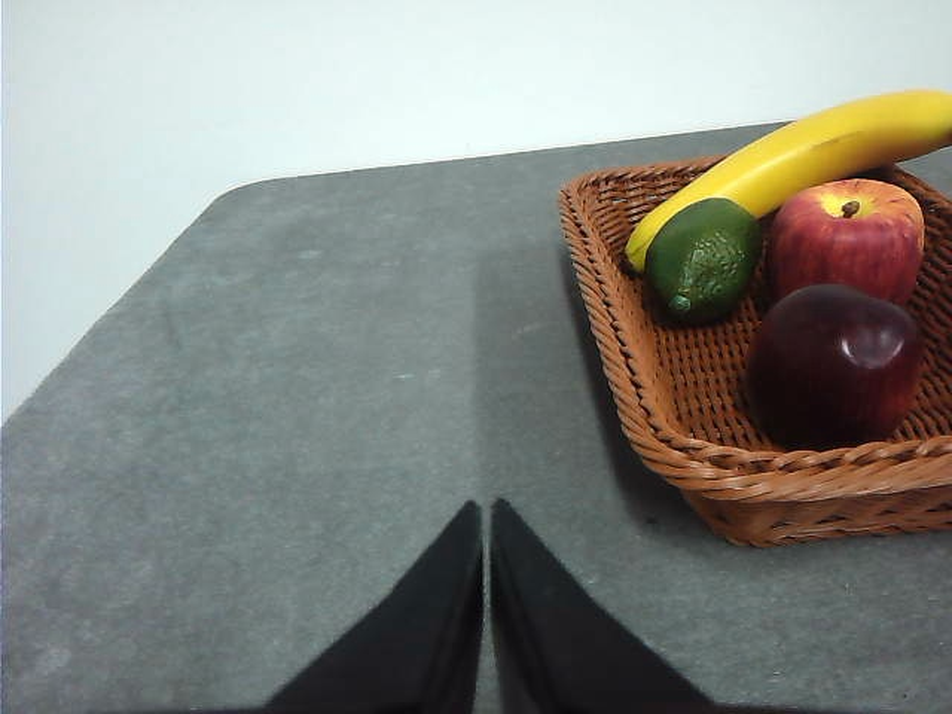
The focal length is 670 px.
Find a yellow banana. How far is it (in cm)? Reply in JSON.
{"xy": [860, 134], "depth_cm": 36.6}
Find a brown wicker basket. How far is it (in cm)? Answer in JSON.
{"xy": [762, 494], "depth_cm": 20.1}
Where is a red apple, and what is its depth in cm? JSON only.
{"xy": [854, 231], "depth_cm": 30.5}
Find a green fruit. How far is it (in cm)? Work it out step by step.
Position in the image: (702, 259)
Opposite edges: (656, 237), (747, 282)
Apparent size = √((747 - 656)² + (282 - 237)²) = 102 px
Physical size ≈ 5.1 cm
Depth = focal length · physical size / apparent size = 670 · 5.1 / 102 = 33.5 cm
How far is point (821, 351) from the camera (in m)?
0.247
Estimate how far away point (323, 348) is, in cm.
40.9
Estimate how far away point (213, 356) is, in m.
0.414
